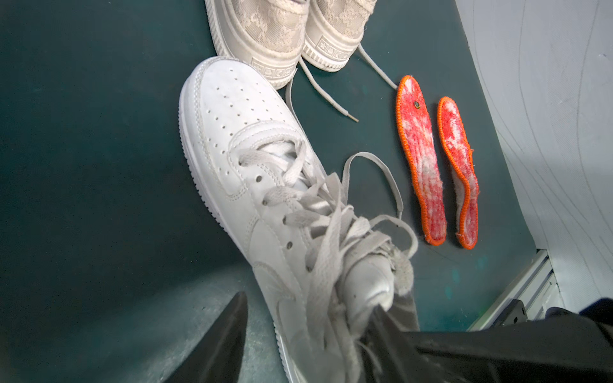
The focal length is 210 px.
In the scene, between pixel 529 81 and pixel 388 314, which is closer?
pixel 388 314

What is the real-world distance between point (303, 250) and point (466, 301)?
0.342 metres

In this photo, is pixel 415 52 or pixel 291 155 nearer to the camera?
pixel 291 155

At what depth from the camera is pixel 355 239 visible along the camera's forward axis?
95 mm

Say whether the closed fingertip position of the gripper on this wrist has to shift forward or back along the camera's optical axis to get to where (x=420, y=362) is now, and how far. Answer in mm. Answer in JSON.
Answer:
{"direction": "back", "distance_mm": 39}

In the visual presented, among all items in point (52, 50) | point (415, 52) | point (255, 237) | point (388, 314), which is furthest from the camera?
point (415, 52)

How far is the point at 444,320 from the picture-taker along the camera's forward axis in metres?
0.281

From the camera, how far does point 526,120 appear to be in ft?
1.538

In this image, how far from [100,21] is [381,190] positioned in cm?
29.1

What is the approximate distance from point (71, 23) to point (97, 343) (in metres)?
0.199

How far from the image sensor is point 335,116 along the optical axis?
24.9 cm

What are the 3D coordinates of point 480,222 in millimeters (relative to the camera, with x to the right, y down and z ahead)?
(305, 57, 370)

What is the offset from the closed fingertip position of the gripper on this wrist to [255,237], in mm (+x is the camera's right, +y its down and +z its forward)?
(-26, -25, 20)

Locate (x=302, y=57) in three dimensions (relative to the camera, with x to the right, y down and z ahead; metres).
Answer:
(-0.003, -0.136, 0.240)

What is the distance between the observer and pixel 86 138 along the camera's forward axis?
14.1 cm

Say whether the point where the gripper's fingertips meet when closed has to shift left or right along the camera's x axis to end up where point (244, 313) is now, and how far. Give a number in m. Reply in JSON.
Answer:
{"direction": "left", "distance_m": 0.023}

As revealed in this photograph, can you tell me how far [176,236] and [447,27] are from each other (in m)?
0.600

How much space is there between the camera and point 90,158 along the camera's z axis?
140 millimetres

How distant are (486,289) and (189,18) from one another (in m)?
0.514

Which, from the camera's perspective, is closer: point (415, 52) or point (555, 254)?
point (415, 52)

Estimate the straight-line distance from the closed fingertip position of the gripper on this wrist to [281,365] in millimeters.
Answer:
119

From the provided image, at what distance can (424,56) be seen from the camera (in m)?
0.377

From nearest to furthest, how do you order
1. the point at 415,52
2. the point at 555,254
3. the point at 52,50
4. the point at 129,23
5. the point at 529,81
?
the point at 52,50 → the point at 129,23 → the point at 415,52 → the point at 529,81 → the point at 555,254

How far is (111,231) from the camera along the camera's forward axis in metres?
0.139

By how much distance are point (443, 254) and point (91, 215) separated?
1.246 feet

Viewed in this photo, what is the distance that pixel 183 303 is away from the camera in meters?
0.151

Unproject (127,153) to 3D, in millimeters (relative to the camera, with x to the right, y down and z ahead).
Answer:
(-124, -22, 150)
